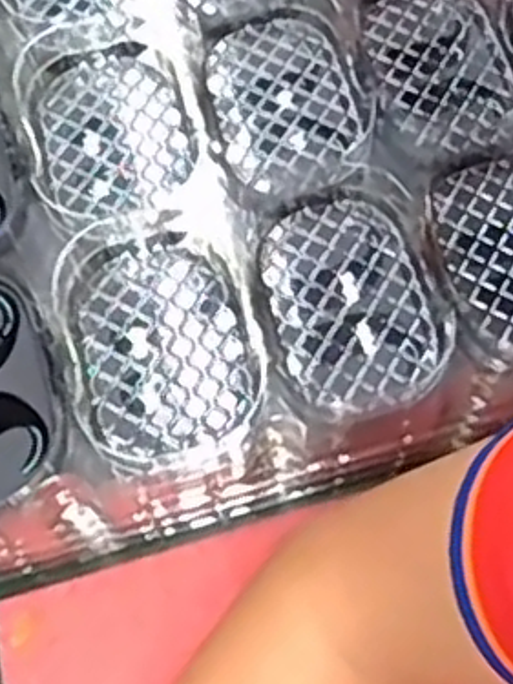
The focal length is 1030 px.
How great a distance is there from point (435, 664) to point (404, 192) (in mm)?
184

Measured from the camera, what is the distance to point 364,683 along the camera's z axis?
12.95 inches

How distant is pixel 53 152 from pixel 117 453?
13.4cm

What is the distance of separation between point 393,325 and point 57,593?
0.539 feet

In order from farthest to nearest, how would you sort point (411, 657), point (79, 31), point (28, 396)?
1. point (79, 31)
2. point (28, 396)
3. point (411, 657)

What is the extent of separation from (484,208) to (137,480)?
0.566ft

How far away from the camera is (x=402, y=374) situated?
0.393 meters

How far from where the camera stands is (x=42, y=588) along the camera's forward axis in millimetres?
418

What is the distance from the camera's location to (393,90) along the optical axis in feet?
1.432

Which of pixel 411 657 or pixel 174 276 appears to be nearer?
pixel 411 657

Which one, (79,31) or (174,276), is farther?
(79,31)

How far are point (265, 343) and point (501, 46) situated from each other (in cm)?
17.2

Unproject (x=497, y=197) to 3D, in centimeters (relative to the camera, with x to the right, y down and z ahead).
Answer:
(9.9, -5.9, 41.3)

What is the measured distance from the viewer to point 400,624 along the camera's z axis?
326mm

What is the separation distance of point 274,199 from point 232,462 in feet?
0.360

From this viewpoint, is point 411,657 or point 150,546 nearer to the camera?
point 411,657

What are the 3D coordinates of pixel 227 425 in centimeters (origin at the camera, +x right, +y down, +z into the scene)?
(-1.0, 3.0, 39.2)

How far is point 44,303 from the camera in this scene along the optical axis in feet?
1.329

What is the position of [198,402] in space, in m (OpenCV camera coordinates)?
(-0.021, 0.022, 0.396)

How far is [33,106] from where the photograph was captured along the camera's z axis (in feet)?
1.449

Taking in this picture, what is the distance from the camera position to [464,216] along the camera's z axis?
41.2cm

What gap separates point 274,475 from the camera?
389 mm

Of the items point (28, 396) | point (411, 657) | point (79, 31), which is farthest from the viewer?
point (79, 31)
